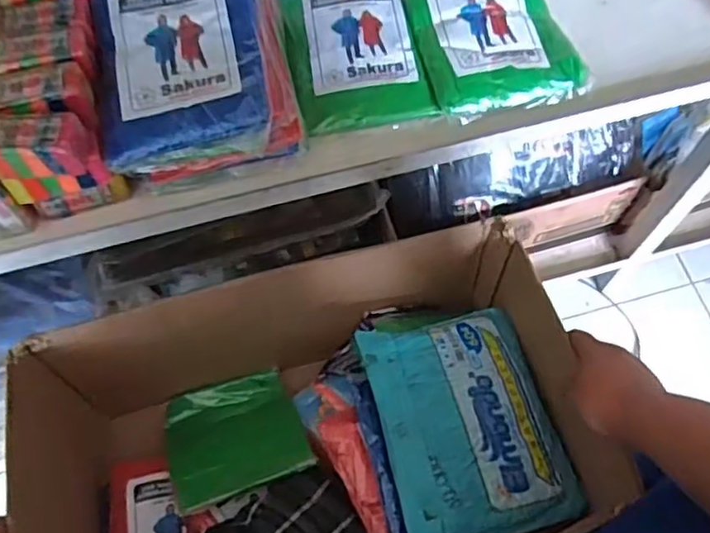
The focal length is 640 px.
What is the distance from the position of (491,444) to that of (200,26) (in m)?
0.473

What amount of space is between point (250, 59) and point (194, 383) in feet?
1.416

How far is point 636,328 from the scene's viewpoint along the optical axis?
115.3 centimetres

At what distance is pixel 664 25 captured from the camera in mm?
651

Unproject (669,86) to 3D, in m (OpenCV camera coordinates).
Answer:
(0.316, -0.181, 0.641)

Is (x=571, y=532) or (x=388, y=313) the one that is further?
(x=388, y=313)

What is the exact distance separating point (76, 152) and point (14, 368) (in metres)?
0.239

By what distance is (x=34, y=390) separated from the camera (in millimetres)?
621

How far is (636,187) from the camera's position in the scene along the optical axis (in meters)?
0.961

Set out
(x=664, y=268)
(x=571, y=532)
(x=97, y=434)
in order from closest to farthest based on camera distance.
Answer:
(x=571, y=532) < (x=97, y=434) < (x=664, y=268)

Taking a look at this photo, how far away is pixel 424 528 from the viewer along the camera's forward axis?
22.70 inches

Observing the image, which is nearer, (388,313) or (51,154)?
(51,154)

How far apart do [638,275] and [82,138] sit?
100.2cm

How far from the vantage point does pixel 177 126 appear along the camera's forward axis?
0.526m

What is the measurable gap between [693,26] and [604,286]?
2.016ft

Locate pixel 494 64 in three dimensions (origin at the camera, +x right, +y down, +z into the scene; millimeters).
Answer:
(136, -197, 621)

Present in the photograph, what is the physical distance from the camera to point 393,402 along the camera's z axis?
2.080 ft

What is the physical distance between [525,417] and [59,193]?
1.597ft

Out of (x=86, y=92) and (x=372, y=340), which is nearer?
(x=86, y=92)

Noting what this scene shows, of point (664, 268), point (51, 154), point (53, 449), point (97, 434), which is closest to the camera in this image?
point (51, 154)

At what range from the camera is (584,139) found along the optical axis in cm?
91.4

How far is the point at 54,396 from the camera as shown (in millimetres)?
665

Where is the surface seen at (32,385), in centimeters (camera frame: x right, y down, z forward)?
(-31.1, 11.5, 62.0)
